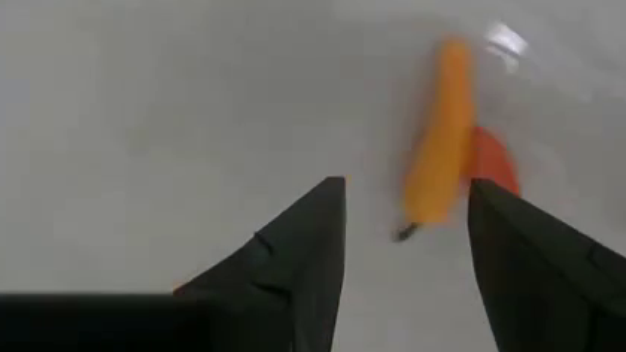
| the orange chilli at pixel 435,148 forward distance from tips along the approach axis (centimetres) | 4.2 |
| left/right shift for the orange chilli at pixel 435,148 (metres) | right by 0.011 |
